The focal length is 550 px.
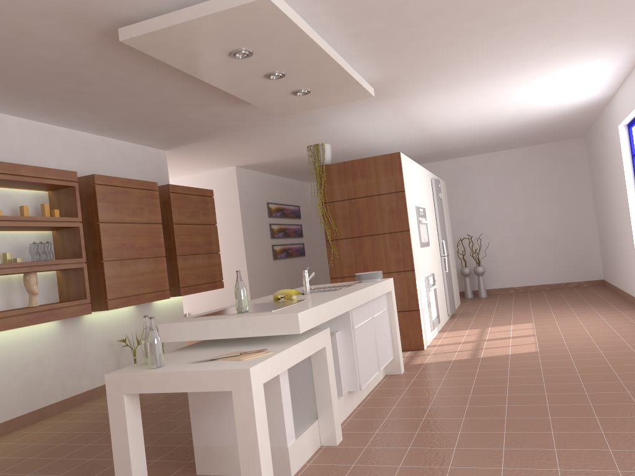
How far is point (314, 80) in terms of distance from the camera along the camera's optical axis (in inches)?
161

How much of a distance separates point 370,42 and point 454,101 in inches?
88.1

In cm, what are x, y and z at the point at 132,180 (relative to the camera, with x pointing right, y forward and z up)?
(-178, 529, 55)

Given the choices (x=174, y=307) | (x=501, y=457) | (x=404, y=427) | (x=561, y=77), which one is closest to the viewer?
(x=501, y=457)

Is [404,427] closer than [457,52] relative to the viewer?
Yes

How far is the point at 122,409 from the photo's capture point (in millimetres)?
2450

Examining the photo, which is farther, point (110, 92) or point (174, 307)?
point (174, 307)

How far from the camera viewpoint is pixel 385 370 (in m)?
4.61

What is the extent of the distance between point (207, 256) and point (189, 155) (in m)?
1.41

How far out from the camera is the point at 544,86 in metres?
5.59

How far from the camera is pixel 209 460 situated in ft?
9.34

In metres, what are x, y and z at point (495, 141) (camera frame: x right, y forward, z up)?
(2.79, 8.61, 1.51)

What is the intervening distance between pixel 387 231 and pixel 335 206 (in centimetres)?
62

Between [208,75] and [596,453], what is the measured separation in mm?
3145

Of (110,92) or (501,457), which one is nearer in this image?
(501,457)

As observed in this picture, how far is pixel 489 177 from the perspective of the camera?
974 centimetres

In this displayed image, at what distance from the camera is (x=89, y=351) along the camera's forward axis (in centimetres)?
501

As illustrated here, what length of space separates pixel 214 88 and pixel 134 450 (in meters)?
2.91

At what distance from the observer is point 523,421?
3096mm

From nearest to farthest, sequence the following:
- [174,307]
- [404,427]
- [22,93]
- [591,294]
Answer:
[404,427]
[22,93]
[174,307]
[591,294]

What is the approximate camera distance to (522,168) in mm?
9552

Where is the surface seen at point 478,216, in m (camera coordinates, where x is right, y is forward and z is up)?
(2.87, 9.82, 0.38)

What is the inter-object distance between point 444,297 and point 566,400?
3.88 metres
